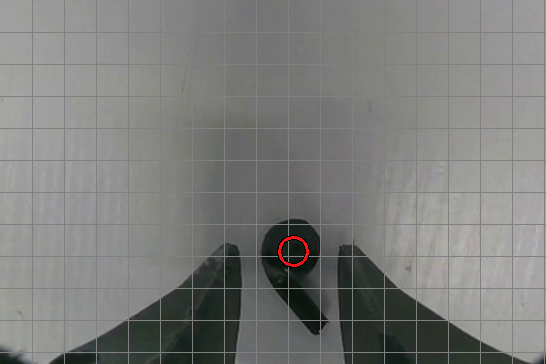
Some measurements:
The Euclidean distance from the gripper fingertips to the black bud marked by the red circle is 0.2 centimetres.
